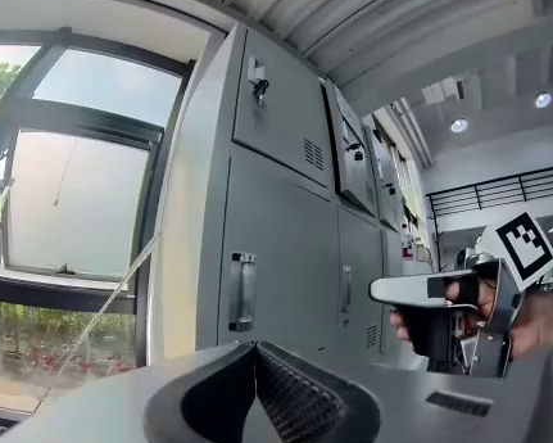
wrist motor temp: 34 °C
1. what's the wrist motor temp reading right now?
The wrist motor is at 34 °C.
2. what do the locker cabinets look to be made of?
painted sheet metal
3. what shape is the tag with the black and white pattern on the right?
It's a flat square.
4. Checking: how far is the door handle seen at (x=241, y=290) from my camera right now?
0.254 m.
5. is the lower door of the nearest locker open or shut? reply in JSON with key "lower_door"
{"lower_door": "shut"}
